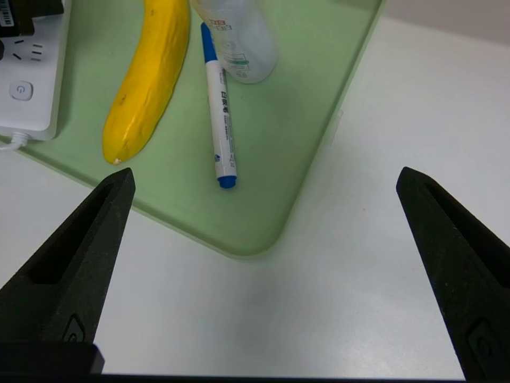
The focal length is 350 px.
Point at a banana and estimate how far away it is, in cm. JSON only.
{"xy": [145, 91], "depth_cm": 27.7}
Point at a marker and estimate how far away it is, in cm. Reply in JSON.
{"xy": [219, 105], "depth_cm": 28.2}
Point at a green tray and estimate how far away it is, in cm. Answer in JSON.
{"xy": [282, 108], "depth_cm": 28.5}
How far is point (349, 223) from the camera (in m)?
0.263
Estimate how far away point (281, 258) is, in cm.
27.1
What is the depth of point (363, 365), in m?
0.247
